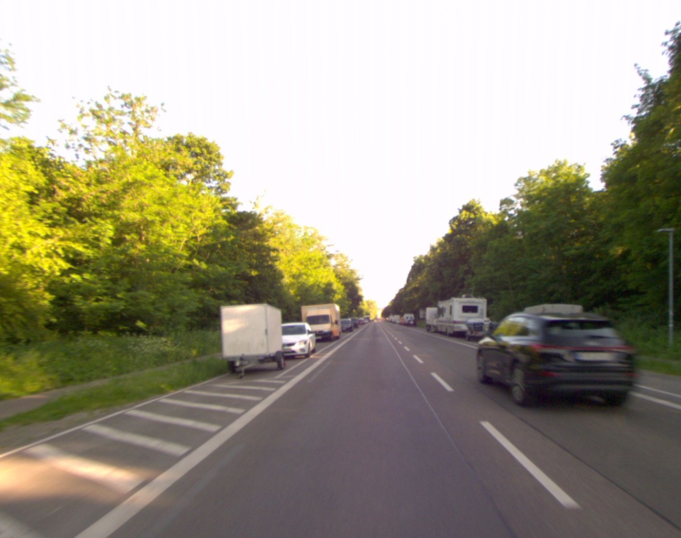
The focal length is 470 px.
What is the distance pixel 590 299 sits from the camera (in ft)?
108

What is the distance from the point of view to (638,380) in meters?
4.73

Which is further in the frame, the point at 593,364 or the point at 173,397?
the point at 173,397

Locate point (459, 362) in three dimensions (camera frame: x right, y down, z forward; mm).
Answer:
(4348, 3369, 16199)

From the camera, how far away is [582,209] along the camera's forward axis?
3722 centimetres

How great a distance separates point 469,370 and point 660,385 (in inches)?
350

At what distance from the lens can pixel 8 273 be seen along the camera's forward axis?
54.9ft

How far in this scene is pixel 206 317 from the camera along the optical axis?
114ft

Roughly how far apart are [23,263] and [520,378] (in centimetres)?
1797

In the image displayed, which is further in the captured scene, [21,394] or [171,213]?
[171,213]

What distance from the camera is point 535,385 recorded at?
659cm

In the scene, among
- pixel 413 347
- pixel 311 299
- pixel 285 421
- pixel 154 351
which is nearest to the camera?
pixel 285 421

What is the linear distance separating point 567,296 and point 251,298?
83.0ft

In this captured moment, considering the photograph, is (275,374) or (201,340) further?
(201,340)

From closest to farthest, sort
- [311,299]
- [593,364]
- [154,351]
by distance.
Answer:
1. [593,364]
2. [154,351]
3. [311,299]

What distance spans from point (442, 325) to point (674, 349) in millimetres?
37591

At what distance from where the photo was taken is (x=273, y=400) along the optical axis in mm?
9868

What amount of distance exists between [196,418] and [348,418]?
278cm

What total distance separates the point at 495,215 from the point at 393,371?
56.7m

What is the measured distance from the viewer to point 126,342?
1877 centimetres

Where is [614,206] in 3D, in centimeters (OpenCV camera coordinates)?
(1921, -430, 3179)

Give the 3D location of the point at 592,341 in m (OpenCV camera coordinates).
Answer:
(3.11, 0.89, 5.42)

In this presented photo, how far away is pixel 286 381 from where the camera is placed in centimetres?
1281
